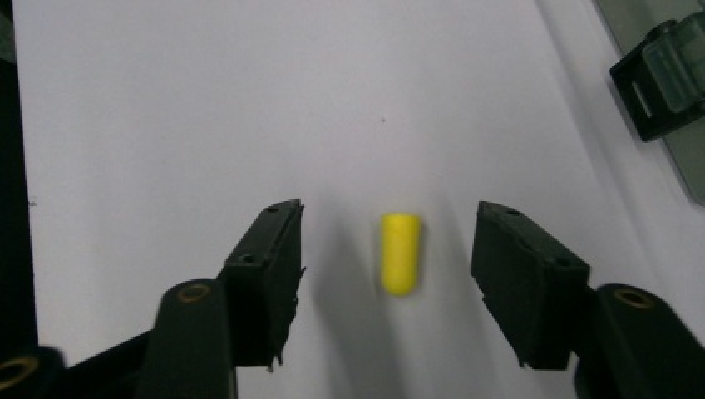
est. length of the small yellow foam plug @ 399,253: 24 millimetres
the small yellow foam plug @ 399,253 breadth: 11 millimetres
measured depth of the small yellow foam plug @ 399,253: 107 millimetres
